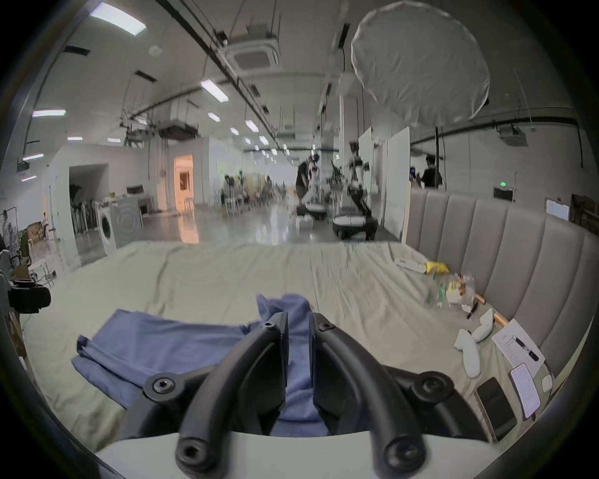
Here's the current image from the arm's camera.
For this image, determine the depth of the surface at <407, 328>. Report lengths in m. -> 0.360 metres
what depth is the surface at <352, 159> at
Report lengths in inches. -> 96.0 inches
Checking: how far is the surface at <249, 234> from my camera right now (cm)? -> 319.3 centimetres
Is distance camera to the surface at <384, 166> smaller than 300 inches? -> Yep
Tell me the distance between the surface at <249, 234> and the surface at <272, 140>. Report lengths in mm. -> 5483 millimetres
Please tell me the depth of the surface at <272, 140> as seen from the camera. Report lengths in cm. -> 676.4 centimetres
